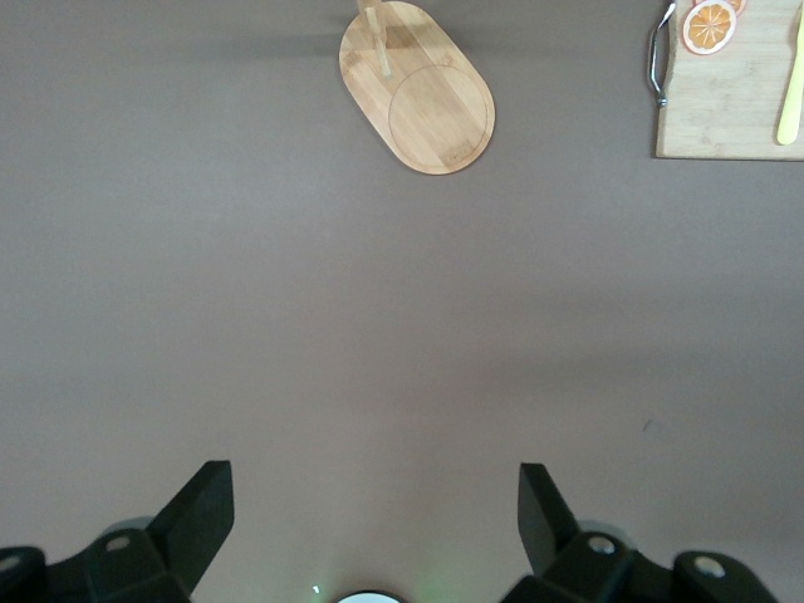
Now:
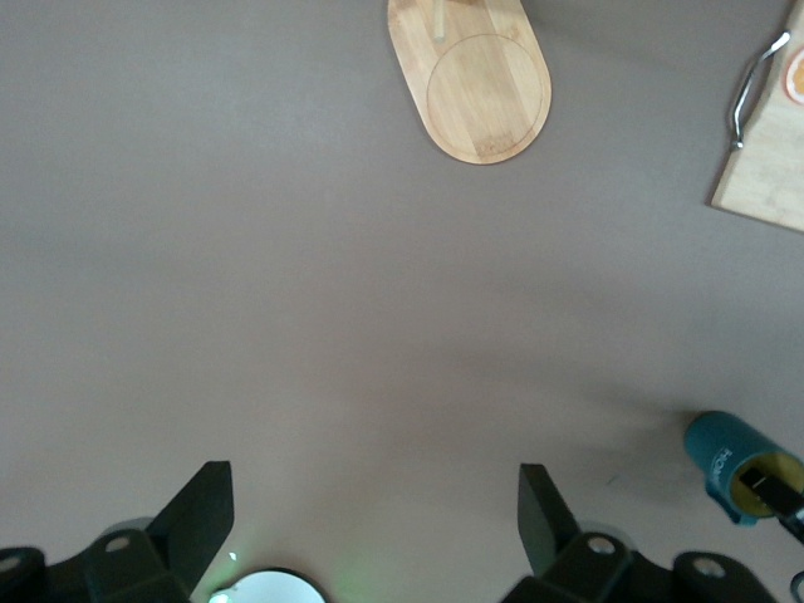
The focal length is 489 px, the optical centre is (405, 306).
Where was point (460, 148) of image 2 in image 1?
[429, 164]
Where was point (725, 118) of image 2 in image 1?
[645, 82]
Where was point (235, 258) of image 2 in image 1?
[259, 307]
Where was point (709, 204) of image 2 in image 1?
[654, 156]
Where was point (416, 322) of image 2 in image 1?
[430, 324]
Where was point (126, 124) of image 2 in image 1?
[143, 217]
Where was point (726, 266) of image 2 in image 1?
[687, 205]
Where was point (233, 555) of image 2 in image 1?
[315, 588]
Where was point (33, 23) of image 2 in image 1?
[55, 156]
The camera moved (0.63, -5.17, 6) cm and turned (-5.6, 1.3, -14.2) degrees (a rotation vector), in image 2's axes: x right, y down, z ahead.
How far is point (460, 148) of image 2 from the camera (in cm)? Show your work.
Match in image 1: (429, 164)
Lens distortion: small
Without the rotation = (429, 164) rotated by (5.6, -1.3, 14.2) degrees = (460, 121)
Disparity in y = 121 - 148 = -27 px
Pixels from centre = 121 - 306 = -185 px
Depth = (focal length × move down - pixels from centre × move ahead) / disparity = (489 × (-5.17) - (-185) × 6) / (-27) = (-2528.13 - (-1110)) / (-27) = -1418.13 / (-27) = 52.5 cm
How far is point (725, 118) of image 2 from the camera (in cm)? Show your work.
Match in image 1: (645, 82)
Lens distortion: small
Without the rotation = (645, 82) rotated by (5.6, -1.3, 14.2) degrees = (697, 93)
Disparity in x = 697 - 725 = -28 px
Pixels from centre = 697 - 405 = 292 px
Depth = (focal length × move right - pixels from centre × move ahead) / disparity = (489 × 0.63 - 292 × 6) / (-28) = (308.07 - 1752) / (-28) = -1443.93 / (-28) = 51.6 cm
